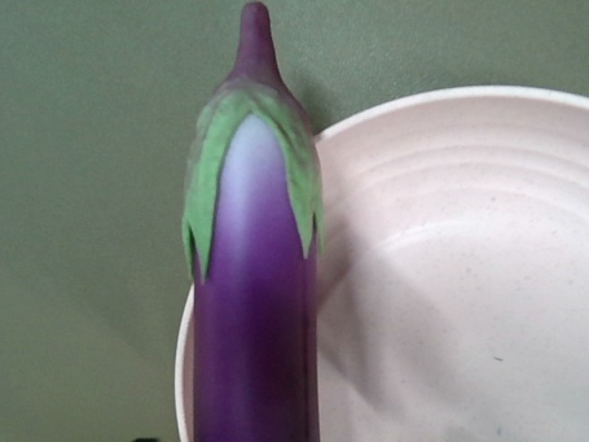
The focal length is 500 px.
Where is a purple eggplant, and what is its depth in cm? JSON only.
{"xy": [253, 188], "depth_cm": 12.6}
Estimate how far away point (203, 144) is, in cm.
13.0
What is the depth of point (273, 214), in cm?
12.7
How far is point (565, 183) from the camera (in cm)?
15.7
